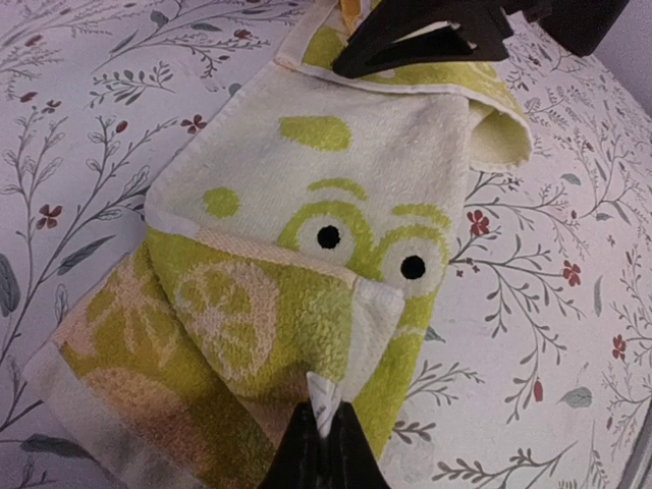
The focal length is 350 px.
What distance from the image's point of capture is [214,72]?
17.6cm

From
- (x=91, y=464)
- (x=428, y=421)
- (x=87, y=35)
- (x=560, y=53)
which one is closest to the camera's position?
(x=91, y=464)

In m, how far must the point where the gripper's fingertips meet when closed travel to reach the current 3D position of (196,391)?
0.04

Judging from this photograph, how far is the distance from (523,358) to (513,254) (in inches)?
2.17

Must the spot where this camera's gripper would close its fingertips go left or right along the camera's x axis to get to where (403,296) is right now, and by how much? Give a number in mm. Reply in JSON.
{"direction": "right", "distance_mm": 28}

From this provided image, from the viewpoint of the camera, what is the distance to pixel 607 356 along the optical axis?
152 mm

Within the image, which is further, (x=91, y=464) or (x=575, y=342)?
(x=575, y=342)

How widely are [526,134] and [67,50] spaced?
0.30 meters

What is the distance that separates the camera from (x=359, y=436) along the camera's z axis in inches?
2.83

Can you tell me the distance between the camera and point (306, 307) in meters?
0.10

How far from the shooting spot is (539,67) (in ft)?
0.93

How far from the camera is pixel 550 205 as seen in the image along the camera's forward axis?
0.624 ft

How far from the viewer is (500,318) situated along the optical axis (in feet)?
0.48

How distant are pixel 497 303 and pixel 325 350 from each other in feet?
0.33

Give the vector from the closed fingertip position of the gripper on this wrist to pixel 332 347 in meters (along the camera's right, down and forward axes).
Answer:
(0.002, -0.021, 0.002)

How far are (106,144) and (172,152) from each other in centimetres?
3.7

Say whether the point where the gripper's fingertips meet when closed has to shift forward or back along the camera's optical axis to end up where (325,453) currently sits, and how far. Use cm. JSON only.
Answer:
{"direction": "back", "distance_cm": 2.1}

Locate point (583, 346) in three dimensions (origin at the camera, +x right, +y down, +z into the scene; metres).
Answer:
(0.146, 0.060, 0.151)

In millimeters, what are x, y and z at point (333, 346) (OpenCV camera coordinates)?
(3, 30, 96)

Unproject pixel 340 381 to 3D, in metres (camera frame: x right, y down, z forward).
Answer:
(0.005, 0.039, 0.090)

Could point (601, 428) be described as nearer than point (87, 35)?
Yes

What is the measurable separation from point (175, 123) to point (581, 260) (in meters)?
0.25

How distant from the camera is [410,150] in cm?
14.8

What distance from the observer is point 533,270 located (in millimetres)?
164

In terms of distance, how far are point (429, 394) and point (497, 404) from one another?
0.119 ft

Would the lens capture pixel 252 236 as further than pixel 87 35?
No

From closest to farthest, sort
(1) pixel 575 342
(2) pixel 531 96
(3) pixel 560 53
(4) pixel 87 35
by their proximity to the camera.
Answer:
(1) pixel 575 342
(4) pixel 87 35
(2) pixel 531 96
(3) pixel 560 53
